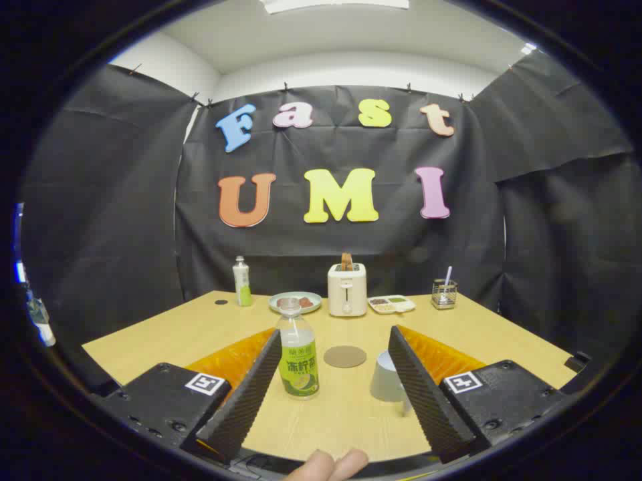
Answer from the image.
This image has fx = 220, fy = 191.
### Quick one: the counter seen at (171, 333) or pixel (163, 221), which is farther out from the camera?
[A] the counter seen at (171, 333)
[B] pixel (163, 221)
B

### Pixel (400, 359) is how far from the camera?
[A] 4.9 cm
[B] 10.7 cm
B

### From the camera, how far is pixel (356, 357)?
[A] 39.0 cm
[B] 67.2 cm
A

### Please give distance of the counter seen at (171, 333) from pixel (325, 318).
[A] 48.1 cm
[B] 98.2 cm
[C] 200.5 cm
A

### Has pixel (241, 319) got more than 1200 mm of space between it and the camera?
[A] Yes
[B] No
B

